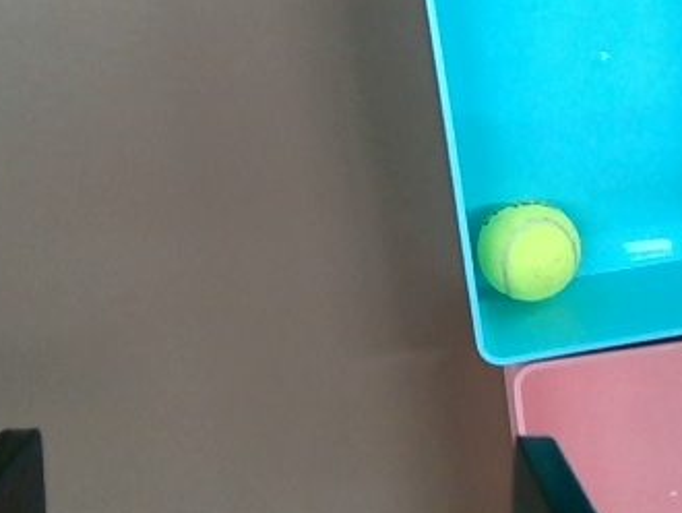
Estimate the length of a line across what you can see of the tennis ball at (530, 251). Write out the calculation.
True span ≈ 6.4 cm
Endpoints: (530, 203), (530, 303)
Apparent span = 303 - 203 = 100 px
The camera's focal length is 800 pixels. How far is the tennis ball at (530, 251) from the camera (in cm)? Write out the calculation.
Distance = focal length · true span / apparent span = 800 · 6.4 / 100 = 51.2 cm
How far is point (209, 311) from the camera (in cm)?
56.4
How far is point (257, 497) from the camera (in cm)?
58.6
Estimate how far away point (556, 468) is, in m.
0.133
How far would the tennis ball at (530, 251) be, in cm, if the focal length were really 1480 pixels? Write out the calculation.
Distance = focal length · true span / apparent span = 1480 · 6.4 / 100 = 94.7 cm
